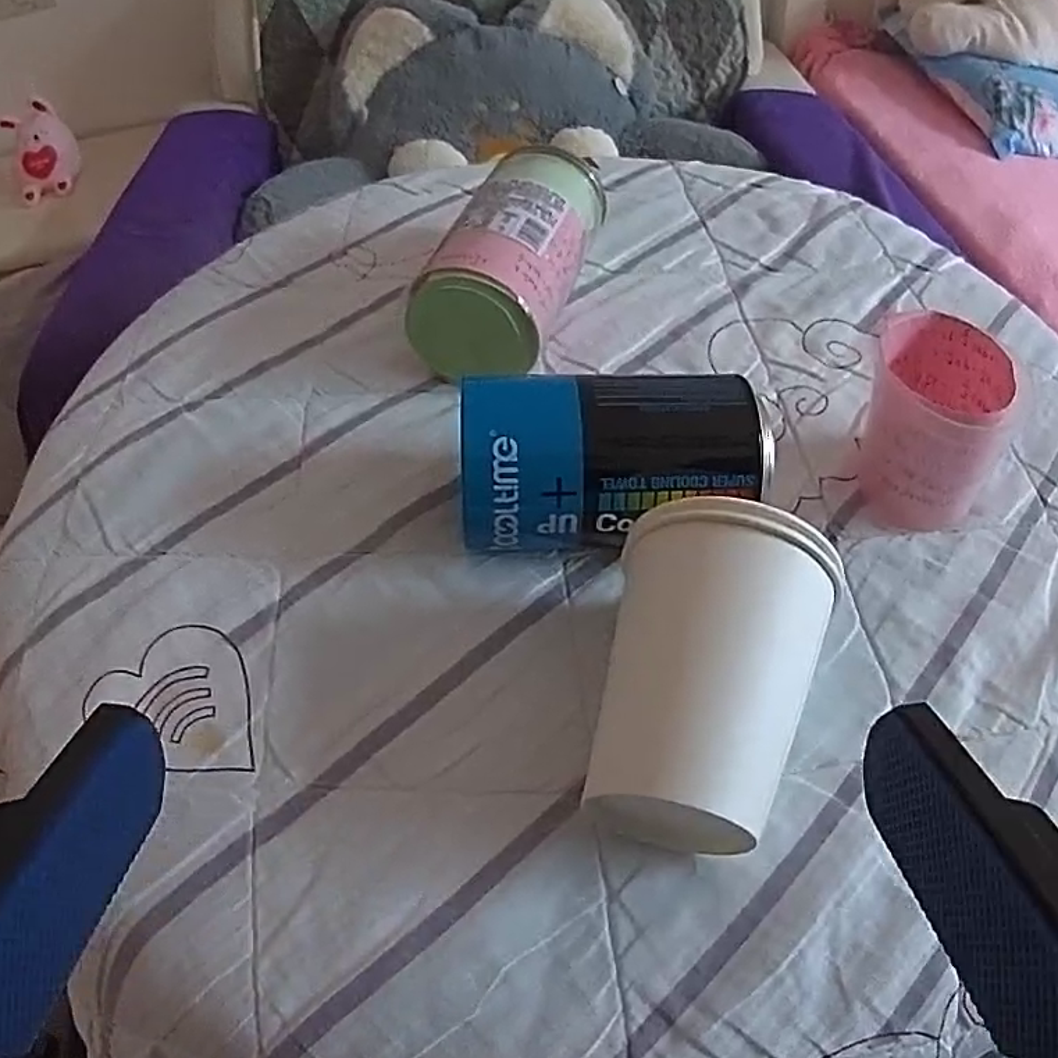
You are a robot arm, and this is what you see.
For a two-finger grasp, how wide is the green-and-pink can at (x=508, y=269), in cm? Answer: ~6 cm
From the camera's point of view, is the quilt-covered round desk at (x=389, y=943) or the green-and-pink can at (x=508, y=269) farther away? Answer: the green-and-pink can
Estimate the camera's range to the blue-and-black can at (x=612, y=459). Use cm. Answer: ~29 cm
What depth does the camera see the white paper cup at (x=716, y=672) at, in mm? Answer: ~233 mm
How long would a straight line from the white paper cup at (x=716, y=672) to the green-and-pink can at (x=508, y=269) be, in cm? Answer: ~21 cm
